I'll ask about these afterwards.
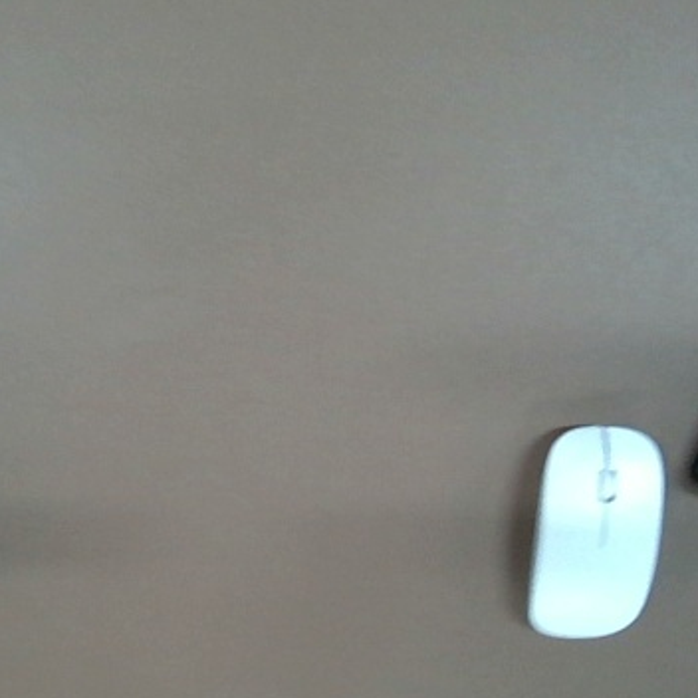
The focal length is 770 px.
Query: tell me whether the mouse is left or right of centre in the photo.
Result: right
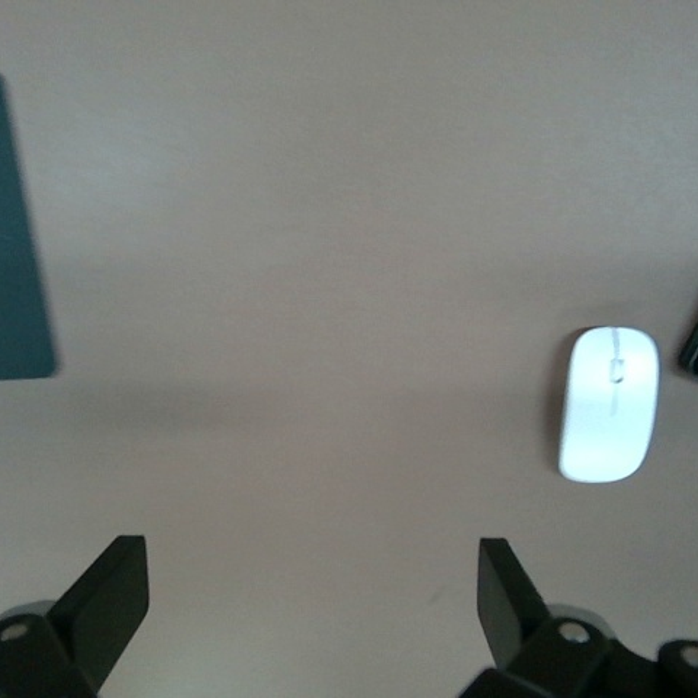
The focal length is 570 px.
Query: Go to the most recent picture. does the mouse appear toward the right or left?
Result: right
